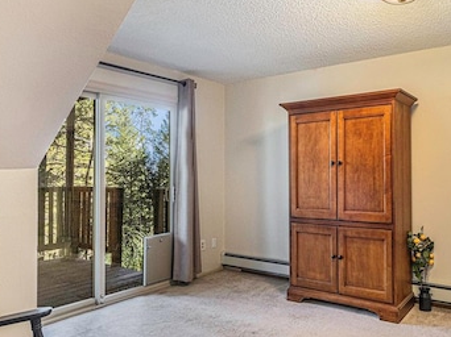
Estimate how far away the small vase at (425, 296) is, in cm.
334.7
